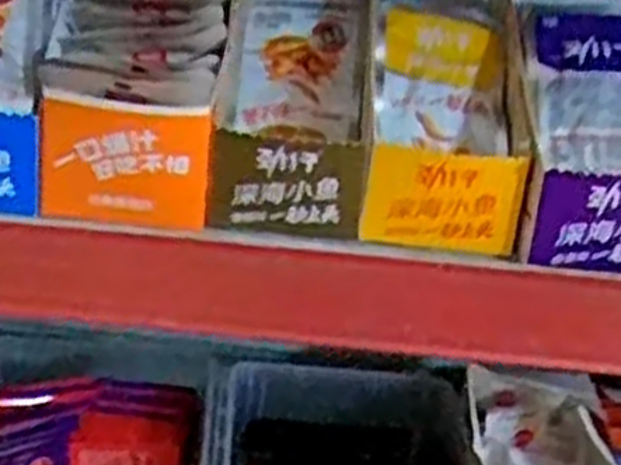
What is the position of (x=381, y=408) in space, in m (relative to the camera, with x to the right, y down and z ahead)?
(0.049, 0.121, 0.733)

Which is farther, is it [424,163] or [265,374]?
[265,374]

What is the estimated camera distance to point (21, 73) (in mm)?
459

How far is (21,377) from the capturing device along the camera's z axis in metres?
0.737

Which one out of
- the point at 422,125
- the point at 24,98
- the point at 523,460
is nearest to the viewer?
the point at 24,98

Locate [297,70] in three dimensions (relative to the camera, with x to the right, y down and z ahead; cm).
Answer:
(-0.7, -8.5, 54.7)

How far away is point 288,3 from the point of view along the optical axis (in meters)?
0.575

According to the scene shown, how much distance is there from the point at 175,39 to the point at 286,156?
7.9 cm

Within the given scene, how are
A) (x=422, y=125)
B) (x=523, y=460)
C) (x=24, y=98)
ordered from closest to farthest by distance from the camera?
(x=24, y=98), (x=422, y=125), (x=523, y=460)

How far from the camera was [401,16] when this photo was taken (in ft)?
1.763

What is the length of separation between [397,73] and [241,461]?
299 mm

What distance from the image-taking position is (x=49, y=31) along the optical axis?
0.471m

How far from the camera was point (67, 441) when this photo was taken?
680mm

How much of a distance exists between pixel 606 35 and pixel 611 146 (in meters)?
0.067

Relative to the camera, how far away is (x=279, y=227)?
0.482 meters

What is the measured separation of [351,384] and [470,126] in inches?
10.73

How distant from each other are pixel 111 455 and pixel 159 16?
0.310 meters

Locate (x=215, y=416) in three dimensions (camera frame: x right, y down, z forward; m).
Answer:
(-0.060, 0.116, 0.664)

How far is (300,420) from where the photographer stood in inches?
28.86

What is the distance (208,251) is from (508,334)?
0.139m

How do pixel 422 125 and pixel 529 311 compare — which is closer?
pixel 529 311

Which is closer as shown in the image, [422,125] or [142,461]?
[422,125]

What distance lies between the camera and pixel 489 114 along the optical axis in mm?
527
